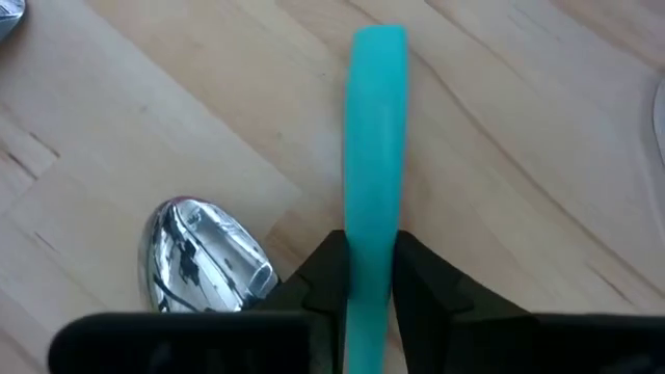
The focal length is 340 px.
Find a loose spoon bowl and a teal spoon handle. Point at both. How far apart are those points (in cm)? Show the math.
Loose spoon bowl: pixel (203, 259), depth ≈ 9.9 cm
Teal spoon handle: pixel (375, 135), depth ≈ 9.2 cm
Difference across the image ≈ 6.1 cm
Depth difference = 9.9 - 9.2 = 0.7 cm
Total distance = √(difference across the image² + depth difference²) = √(6.1² + 0.7²) = 6.1 cm
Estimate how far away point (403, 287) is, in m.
0.09
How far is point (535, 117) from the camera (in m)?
0.11
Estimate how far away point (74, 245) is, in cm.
10.1
